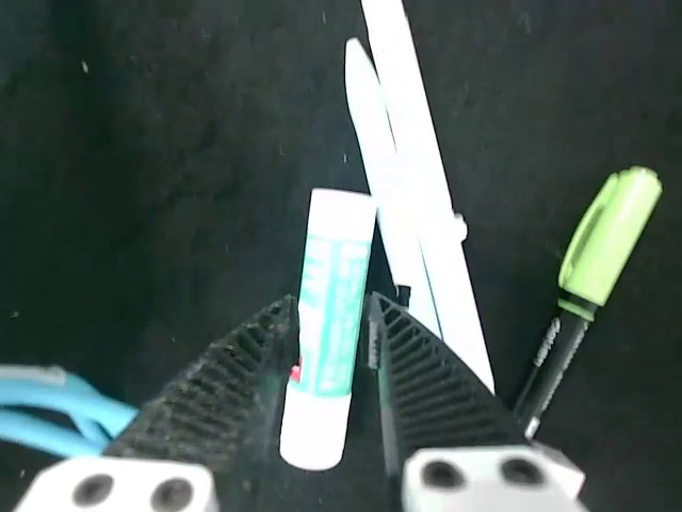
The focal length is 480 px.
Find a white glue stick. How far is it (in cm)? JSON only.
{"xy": [335, 278], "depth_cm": 13.3}
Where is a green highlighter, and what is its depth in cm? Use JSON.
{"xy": [606, 240], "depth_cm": 14.7}
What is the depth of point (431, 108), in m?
0.156
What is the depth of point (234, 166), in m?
0.158
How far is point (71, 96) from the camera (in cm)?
15.8
